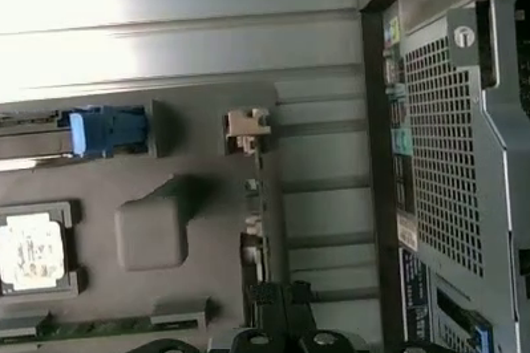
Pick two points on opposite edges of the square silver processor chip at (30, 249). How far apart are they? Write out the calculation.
Physical size ≈ 5.2 cm
Edge pixels: (27, 213), (34, 290)
Size in the image = √((34 - 27)² + (290 - 213)²) = 77 px
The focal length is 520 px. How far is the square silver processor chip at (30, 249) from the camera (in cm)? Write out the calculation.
Distance from the camera = focal length × physical size / size in the image = 520 × 5.2 / 77 = 35.1 cm
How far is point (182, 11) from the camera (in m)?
0.37
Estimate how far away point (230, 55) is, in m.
0.37
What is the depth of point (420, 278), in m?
0.35
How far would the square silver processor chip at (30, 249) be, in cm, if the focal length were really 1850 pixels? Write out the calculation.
Distance from the camera = focal length × physical size / size in the image = 1850 × 5.2 / 77 = 124.9 cm
